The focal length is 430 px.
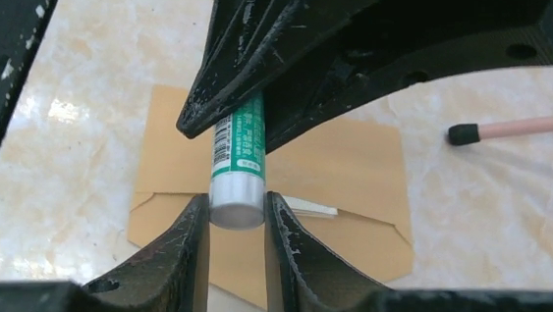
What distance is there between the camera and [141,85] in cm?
33.5

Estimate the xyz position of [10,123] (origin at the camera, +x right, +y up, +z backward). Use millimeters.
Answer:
(-191, 24, -292)

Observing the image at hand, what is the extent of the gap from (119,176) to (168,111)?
0.065 metres

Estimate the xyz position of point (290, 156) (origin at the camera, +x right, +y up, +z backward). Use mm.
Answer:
(11, 0, -347)

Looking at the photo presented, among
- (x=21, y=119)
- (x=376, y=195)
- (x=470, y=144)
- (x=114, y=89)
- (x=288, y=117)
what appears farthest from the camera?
(x=470, y=144)

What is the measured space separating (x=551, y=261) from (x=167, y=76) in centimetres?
36.8

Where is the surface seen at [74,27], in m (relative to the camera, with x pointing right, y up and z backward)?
(-0.168, 0.106, -0.339)

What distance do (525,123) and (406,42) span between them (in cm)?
29.2

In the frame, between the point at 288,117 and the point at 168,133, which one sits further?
the point at 168,133

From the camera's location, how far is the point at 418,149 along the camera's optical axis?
1.288 feet

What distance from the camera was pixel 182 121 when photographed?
162mm

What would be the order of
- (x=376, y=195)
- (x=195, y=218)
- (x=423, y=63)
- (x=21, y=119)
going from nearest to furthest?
(x=195, y=218), (x=423, y=63), (x=21, y=119), (x=376, y=195)

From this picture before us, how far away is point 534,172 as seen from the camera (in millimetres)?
424

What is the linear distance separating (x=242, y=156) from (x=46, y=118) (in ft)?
0.742

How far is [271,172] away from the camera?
1.100 feet

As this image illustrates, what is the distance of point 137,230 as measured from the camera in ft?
0.943

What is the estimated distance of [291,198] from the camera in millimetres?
330

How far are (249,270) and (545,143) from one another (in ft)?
1.113

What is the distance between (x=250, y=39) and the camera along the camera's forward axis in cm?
14.6

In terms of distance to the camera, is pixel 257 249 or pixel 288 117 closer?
pixel 288 117

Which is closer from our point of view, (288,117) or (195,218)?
(195,218)

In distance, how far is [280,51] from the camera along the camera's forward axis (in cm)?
13.1
